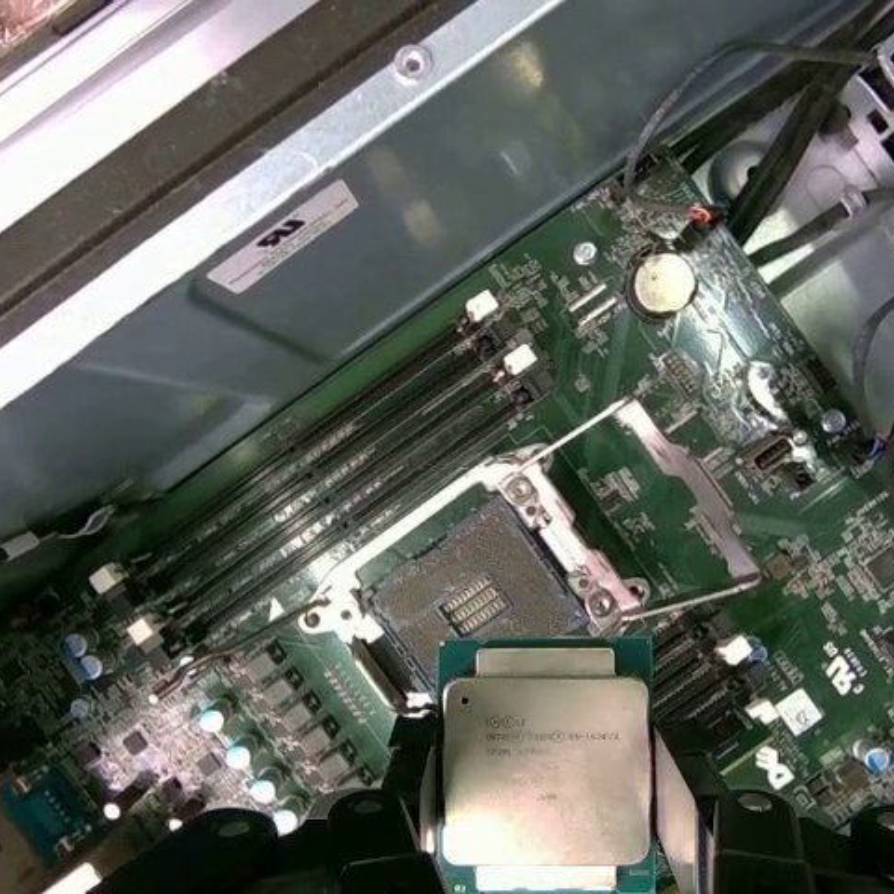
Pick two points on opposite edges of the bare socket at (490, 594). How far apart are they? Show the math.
Real size ≈ 5.5 cm
Endpoints: (411, 653), (543, 556)
Size in the image = √((543 - 411)² + (653 - 556)²) = 164 px
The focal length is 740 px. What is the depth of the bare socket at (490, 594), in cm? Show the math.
Distance = focal length · real size / size in the image = 740 · 5.5 / 164 = 24.8 cm
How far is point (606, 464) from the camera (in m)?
0.248
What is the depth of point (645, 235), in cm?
24.7
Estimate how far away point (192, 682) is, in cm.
24.9
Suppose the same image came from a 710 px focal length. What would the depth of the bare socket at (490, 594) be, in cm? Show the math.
Distance = focal length · real size / size in the image = 710 · 5.5 / 164 = 23.8 cm
